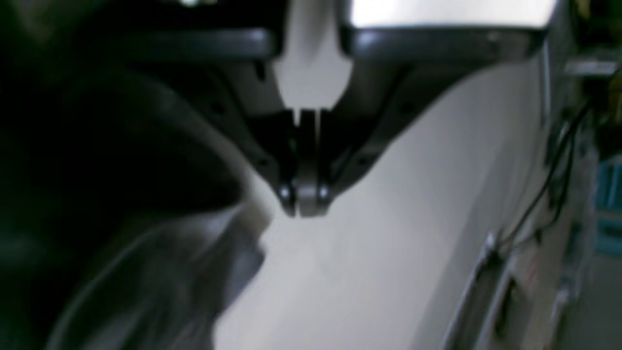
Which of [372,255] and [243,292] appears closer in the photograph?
[243,292]

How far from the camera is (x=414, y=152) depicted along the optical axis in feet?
0.959

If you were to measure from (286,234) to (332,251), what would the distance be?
2.14 inches

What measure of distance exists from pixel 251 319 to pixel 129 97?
0.510 ft

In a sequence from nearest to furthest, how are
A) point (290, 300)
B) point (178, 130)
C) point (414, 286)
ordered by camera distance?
1. point (178, 130)
2. point (290, 300)
3. point (414, 286)

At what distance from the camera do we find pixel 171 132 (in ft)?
0.462

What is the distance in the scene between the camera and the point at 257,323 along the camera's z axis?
0.597 ft

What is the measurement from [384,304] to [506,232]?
358 mm

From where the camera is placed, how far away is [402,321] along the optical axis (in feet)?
0.968

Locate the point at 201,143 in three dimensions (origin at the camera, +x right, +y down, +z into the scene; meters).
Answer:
(-0.065, -0.018, 0.151)

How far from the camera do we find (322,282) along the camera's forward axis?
217 millimetres

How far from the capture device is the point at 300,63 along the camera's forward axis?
0.611 feet

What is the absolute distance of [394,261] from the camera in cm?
28.2

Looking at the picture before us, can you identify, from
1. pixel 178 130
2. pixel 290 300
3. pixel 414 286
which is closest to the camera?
pixel 178 130

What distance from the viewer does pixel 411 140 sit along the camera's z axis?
0.286 metres

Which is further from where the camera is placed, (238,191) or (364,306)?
(364,306)

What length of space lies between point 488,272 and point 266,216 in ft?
1.446

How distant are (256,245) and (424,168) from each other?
0.230m

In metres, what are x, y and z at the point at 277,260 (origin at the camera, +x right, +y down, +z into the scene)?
(-0.025, 0.066, 0.188)

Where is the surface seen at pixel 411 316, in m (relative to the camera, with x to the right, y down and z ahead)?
(0.118, 0.168, 0.306)

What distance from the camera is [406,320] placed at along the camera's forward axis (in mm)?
301

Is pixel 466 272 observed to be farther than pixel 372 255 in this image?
Yes

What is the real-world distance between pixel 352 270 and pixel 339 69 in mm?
184
